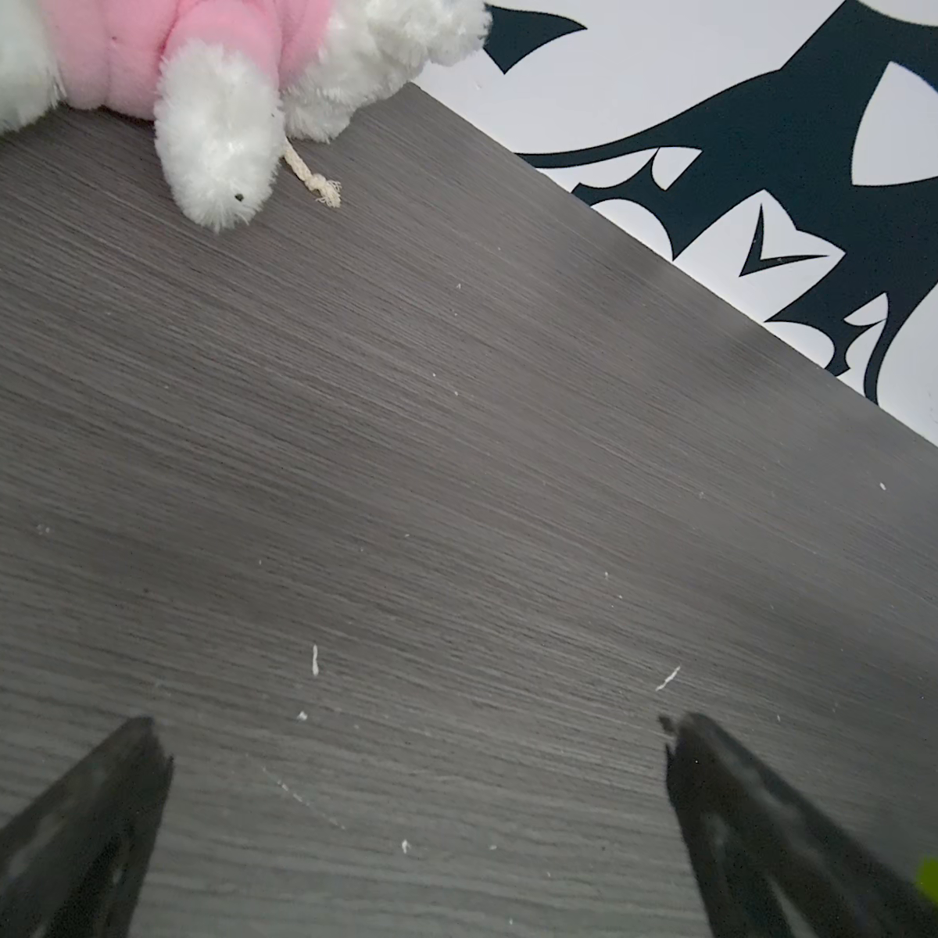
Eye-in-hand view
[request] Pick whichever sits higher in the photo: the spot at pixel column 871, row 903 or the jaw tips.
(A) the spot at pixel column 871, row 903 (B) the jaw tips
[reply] B
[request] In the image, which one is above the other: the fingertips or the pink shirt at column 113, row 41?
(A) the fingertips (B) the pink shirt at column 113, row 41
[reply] B
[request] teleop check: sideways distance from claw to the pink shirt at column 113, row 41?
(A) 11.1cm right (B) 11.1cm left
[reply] B
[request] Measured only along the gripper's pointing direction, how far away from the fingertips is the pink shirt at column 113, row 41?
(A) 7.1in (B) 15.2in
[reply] A
